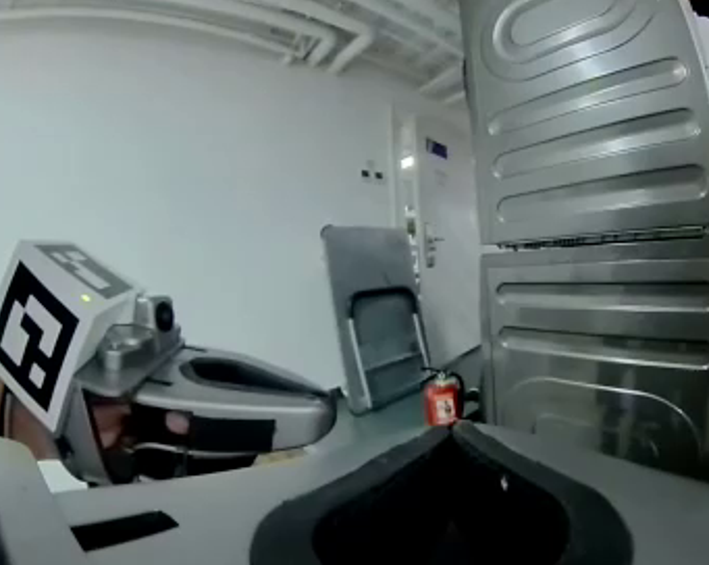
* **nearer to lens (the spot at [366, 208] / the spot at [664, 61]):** the spot at [664, 61]
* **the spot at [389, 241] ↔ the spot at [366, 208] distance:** 0.31 m
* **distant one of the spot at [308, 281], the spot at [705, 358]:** the spot at [308, 281]
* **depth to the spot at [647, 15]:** 0.26 m
